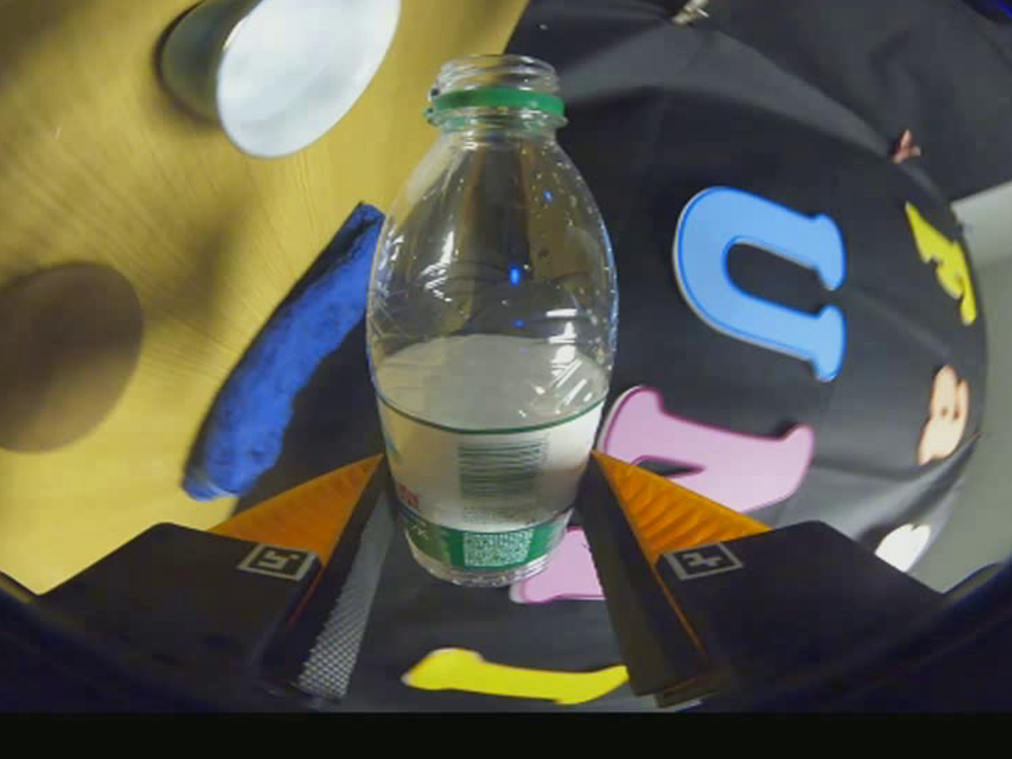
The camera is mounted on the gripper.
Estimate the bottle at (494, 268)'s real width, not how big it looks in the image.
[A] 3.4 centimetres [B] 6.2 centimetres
[B] 6.2 centimetres
